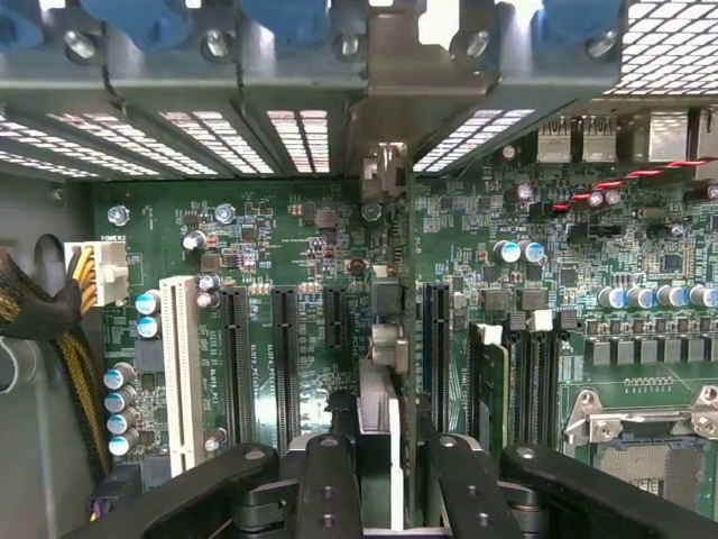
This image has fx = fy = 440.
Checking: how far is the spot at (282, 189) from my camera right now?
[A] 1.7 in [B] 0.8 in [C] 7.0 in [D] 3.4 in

C

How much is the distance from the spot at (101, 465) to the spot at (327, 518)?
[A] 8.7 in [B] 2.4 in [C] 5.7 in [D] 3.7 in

C

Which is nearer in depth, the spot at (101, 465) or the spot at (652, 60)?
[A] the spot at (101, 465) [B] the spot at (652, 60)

B

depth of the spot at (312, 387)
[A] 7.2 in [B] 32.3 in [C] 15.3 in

A

